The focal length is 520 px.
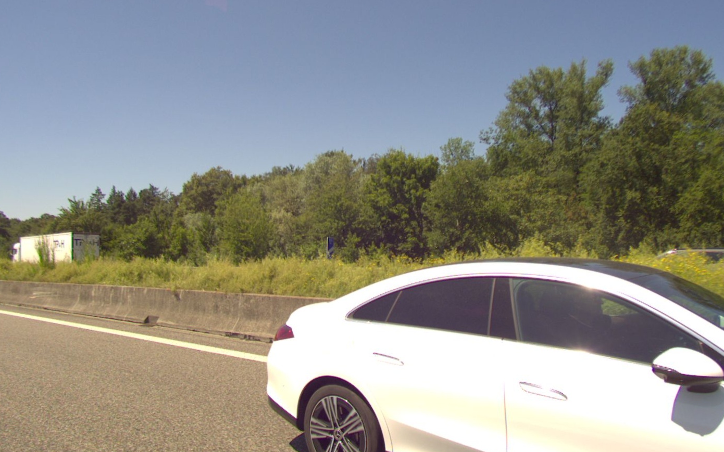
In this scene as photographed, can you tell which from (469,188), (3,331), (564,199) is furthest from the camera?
(564,199)

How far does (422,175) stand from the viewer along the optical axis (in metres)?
40.5

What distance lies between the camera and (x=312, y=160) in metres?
50.6

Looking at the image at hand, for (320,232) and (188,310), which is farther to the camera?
(320,232)

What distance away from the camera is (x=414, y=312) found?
14.1 feet

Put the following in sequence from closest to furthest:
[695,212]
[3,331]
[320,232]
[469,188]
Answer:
[3,331], [469,188], [320,232], [695,212]

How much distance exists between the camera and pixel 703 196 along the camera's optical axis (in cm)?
4846

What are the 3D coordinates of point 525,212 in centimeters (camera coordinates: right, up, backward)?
(1082, 83, -3519)

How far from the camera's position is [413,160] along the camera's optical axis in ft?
134

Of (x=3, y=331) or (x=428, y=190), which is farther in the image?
(x=428, y=190)

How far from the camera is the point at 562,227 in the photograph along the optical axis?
114 ft

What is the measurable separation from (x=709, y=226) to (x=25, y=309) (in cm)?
5333

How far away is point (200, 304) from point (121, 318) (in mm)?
3183

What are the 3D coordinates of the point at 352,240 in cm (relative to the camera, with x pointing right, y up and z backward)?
(-74, -103, -3817)

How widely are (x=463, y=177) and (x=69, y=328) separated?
2697cm

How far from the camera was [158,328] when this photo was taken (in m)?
11.3

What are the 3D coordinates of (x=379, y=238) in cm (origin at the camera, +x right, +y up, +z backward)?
(138, -99, -4116)

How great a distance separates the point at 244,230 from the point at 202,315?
112ft

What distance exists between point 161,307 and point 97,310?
10.1 feet

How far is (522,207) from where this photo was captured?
116 ft

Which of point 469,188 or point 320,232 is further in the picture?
point 320,232

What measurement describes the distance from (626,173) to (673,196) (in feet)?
18.5

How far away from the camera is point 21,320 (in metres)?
12.8
